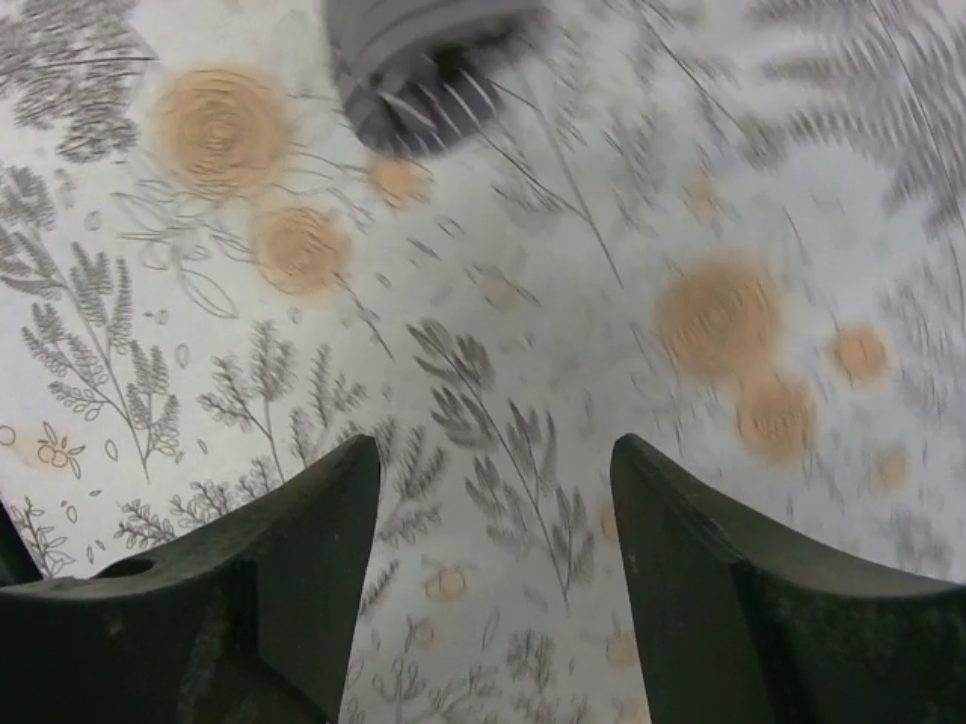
Q: To grab the grey striped underwear, do I steer left or right?
A: left
Q: Approach-axis distance from fingertips to the grey striped underwear, please. Answer in cm. A rough figure will do. Digits only.
A: 13
